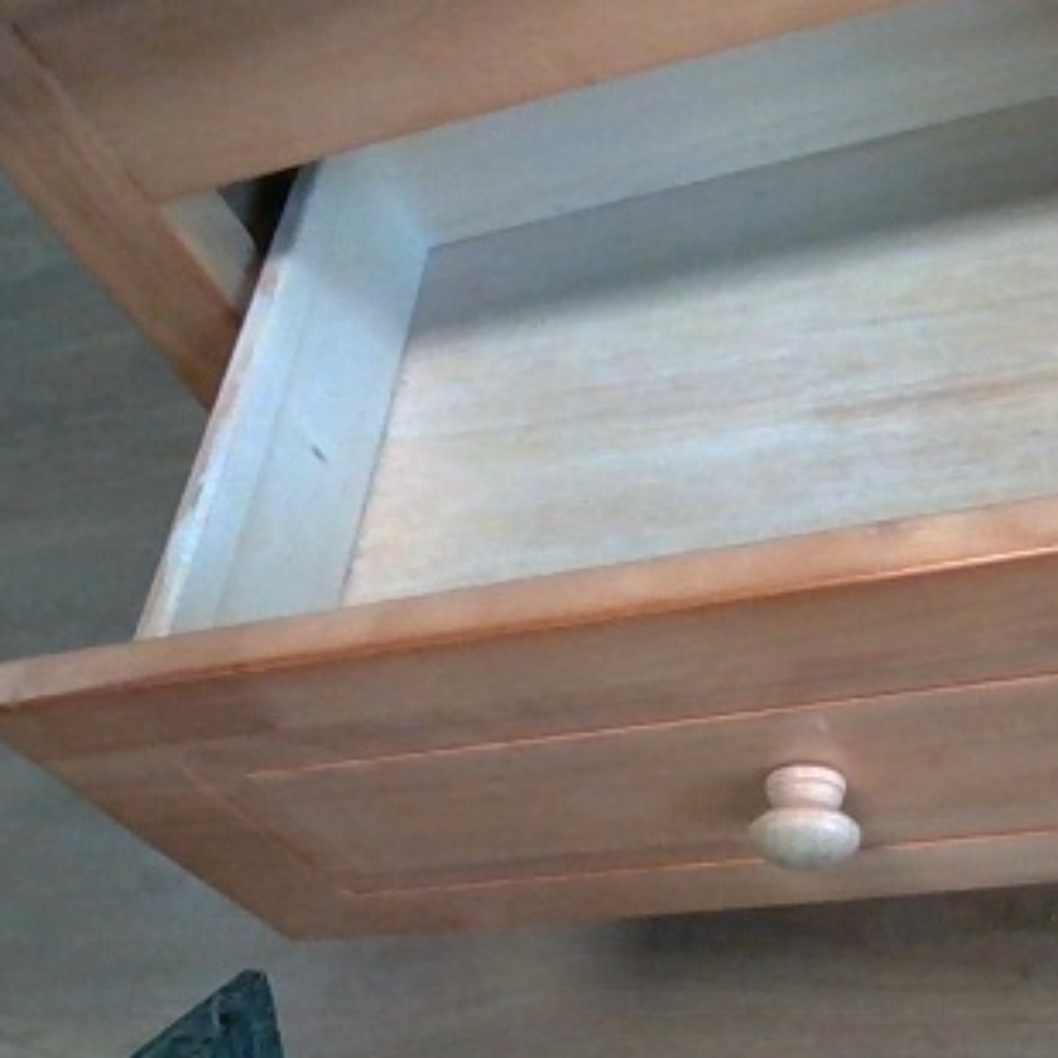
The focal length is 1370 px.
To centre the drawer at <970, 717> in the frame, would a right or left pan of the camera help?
Right.

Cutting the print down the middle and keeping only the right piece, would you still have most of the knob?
Yes.

